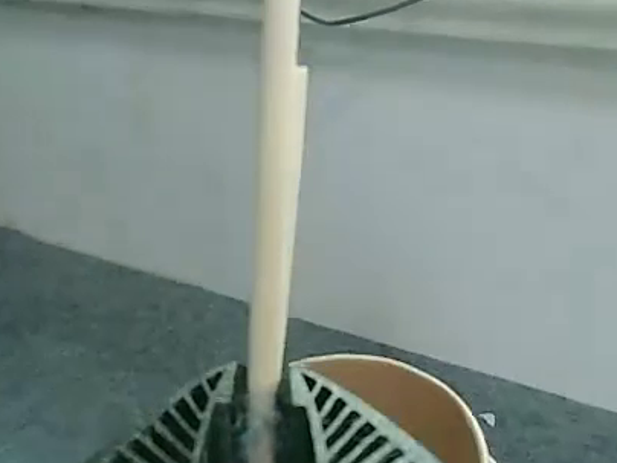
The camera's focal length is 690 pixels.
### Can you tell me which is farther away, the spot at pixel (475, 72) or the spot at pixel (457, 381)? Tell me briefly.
The spot at pixel (457, 381), I'd say.

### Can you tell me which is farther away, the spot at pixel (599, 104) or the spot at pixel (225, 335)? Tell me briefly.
The spot at pixel (225, 335), I'd say.

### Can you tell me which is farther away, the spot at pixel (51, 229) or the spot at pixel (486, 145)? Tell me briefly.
The spot at pixel (51, 229), I'd say.

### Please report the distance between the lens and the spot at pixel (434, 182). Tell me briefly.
About 47 cm from the camera.

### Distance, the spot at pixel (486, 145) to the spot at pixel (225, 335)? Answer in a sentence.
I get 25 cm.

